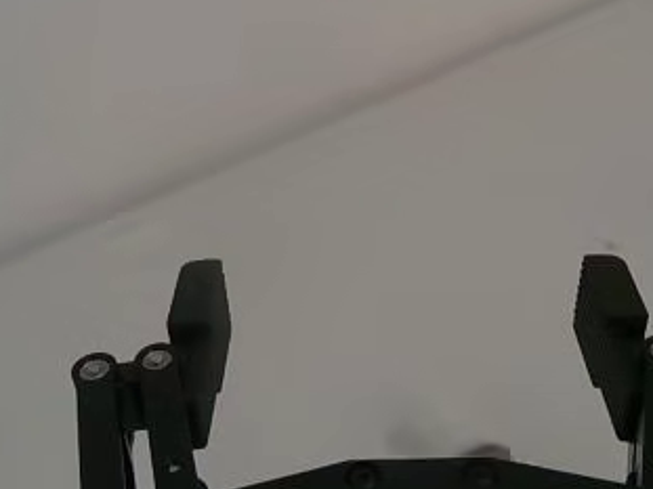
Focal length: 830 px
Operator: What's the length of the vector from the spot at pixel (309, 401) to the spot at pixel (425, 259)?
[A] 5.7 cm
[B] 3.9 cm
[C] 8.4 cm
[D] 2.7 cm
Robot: C
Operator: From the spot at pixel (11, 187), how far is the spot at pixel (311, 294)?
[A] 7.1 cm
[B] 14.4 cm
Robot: B
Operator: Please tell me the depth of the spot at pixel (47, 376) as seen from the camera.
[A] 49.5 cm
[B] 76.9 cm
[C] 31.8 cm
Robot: C
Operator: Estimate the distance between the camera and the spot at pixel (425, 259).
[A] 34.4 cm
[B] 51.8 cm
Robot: A
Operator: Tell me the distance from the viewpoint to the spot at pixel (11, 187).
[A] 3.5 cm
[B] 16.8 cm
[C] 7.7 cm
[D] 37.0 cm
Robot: D
